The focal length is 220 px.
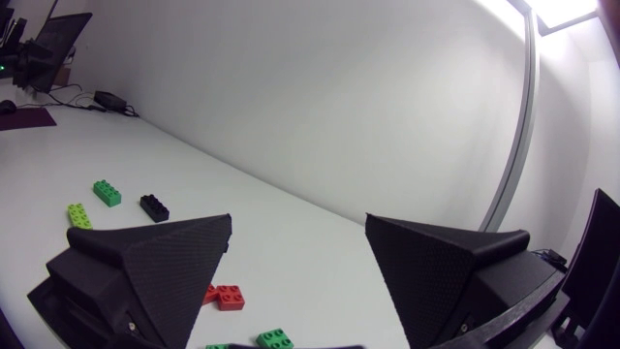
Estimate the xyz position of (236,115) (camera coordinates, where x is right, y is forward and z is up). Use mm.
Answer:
(-248, 808, 182)

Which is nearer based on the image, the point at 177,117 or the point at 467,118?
the point at 467,118

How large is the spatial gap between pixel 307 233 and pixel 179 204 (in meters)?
0.323

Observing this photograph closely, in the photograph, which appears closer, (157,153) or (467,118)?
(157,153)

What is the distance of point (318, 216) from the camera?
69.5 cm

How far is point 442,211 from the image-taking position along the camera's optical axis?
74.2 cm

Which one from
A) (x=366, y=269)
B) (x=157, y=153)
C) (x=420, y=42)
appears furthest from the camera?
(x=420, y=42)

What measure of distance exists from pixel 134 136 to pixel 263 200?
0.548m

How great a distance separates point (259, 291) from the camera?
0.290m

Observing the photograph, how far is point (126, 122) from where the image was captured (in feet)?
2.403

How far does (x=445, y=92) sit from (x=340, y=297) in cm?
77.4

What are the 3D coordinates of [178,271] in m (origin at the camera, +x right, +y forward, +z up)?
(-0.043, 0.061, -0.038)

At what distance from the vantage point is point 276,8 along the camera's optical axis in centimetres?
72.1

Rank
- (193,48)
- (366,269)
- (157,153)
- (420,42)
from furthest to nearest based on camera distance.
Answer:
(193,48)
(420,42)
(157,153)
(366,269)

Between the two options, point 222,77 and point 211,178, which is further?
point 222,77

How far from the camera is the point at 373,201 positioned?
779mm

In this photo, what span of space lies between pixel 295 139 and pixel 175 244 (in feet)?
2.415

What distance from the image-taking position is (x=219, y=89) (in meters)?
0.803

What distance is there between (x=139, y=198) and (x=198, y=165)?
0.327 m

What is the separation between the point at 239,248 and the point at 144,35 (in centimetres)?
121.5

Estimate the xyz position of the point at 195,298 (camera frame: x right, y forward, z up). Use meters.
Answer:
(-0.043, 0.070, -0.055)

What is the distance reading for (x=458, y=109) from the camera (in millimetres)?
678

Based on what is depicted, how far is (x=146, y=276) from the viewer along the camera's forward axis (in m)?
0.046
